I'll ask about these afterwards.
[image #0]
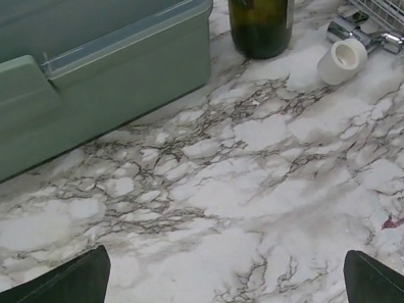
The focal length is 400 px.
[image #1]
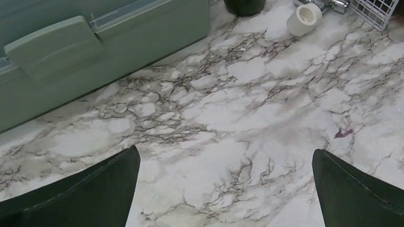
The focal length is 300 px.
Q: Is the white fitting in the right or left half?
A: right
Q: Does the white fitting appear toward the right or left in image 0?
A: right
